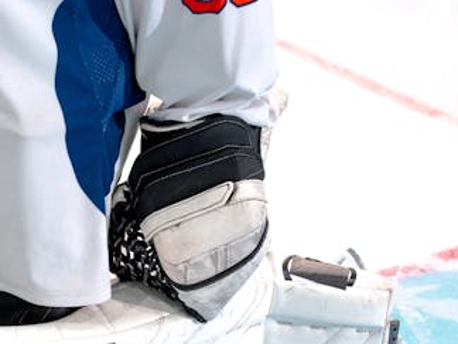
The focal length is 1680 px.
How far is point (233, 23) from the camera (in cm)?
232.5
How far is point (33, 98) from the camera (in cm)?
236.9
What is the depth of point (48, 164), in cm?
242.0
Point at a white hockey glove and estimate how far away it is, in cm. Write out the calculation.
Pixel: (192, 213)
Opposite edges: (175, 300), (211, 116)
Size in pixels = √((211 − 175)² + (300 − 116)²) = 187 px
Actual size ≈ 28.2 cm
Depth = focal length × actual size ÷ size in pixels = 1680 × 28.2 ÷ 187 = 253.3 cm
